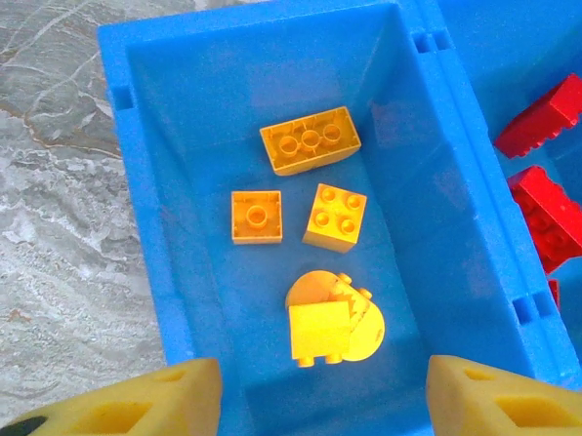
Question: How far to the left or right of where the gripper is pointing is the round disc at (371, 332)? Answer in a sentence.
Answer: My estimate is 30 mm to the right.

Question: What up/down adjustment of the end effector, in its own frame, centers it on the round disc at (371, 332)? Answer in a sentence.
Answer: The gripper should go 81 mm down.

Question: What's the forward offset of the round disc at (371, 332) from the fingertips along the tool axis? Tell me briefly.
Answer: About 115 mm.

